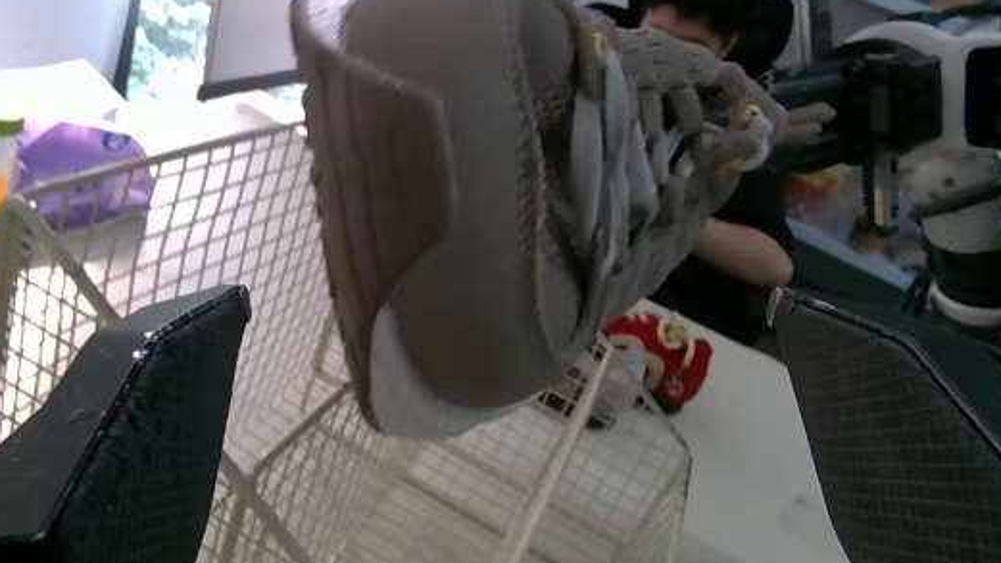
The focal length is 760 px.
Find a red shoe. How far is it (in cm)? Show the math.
Pixel: (675, 358)
Endpoints: (644, 367), (690, 329)
Span in the image = sqrt((690 - 644)^2 + (367 - 329)^2) = 60 px
True span: about 5.3 cm
Distance from the camera = focal length * true span / span in the image = 760 * 5.3 / 60 = 67.1 cm
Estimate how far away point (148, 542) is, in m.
0.07
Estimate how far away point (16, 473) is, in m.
0.06
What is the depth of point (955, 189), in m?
0.38
